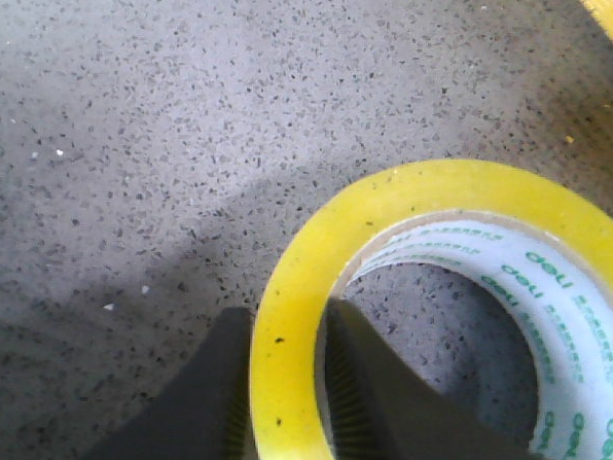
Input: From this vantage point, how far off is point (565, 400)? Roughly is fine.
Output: Approx. 14 cm
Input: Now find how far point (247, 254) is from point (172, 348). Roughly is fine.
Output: Approx. 4 cm
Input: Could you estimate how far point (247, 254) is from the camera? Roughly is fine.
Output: Approx. 18 cm
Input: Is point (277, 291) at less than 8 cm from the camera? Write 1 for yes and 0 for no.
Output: 0
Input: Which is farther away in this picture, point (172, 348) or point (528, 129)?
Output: Point (528, 129)
